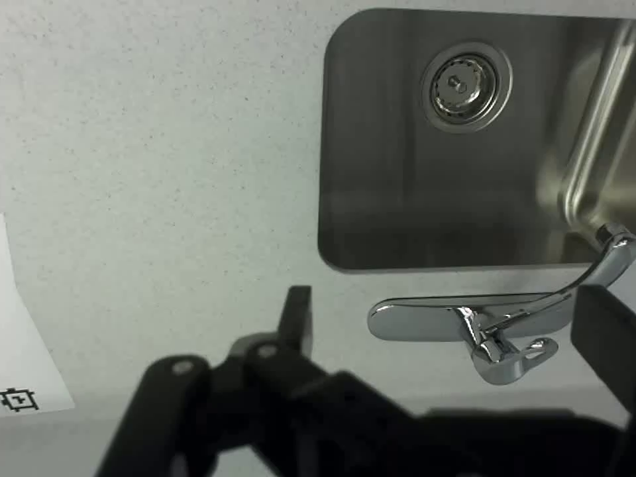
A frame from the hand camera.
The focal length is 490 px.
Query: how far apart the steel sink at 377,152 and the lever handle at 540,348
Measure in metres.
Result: 0.305
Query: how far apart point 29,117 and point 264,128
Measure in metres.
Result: 0.192
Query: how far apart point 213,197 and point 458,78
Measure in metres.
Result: 0.336
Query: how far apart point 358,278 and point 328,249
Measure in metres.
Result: 0.059
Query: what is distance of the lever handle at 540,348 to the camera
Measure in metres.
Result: 0.432
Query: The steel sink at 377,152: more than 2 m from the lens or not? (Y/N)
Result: N
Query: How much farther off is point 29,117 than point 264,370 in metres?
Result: 0.309
